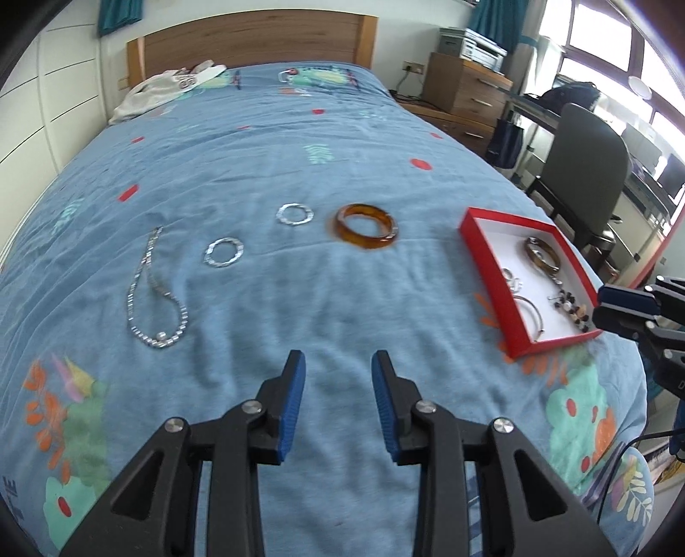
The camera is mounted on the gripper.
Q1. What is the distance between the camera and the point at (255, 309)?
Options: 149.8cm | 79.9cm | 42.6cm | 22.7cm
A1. 22.7cm

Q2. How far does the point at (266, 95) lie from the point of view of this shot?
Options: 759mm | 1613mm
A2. 759mm

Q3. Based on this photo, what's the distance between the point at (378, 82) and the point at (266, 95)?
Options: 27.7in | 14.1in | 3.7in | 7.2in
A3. 27.7in

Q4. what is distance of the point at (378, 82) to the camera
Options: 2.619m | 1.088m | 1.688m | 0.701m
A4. 1.088m

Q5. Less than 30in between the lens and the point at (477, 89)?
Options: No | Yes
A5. No

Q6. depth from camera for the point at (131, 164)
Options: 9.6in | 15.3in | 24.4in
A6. 15.3in

